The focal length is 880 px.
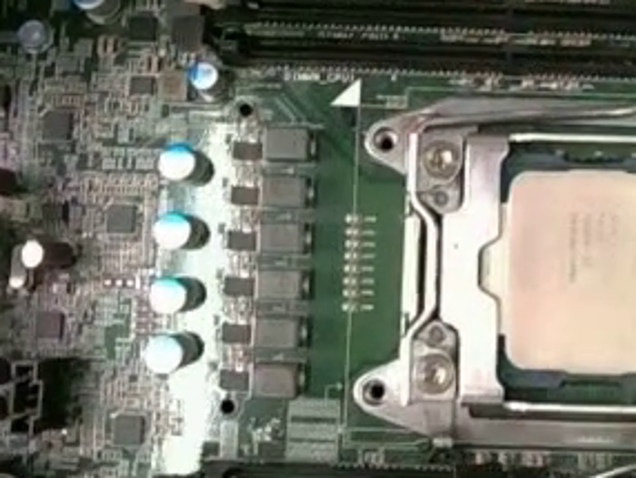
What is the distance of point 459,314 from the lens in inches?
7.43

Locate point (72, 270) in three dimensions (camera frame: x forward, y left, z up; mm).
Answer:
(208, 54, -6)

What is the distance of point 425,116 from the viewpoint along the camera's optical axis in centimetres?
19.4

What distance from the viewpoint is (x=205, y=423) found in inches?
7.96

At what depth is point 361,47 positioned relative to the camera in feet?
0.65

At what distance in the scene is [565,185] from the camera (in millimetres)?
185

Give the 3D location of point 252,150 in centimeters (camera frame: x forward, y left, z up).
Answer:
(20.1, 1.4, 2.0)

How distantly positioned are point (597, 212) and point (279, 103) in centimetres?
7.6

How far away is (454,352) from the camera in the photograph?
0.19m

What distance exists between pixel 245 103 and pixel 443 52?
0.05 m

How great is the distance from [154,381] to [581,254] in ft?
0.32

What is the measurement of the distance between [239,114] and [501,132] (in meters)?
0.06

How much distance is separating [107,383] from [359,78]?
0.287 feet

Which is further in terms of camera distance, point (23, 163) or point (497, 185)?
point (23, 163)

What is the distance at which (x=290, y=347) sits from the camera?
0.635 feet

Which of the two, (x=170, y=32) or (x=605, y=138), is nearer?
(x=605, y=138)

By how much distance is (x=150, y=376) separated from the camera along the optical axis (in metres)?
0.20

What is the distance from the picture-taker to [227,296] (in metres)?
0.20

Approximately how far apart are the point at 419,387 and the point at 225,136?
0.232ft

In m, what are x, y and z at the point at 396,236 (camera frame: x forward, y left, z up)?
(0.197, -0.018, 0.001)
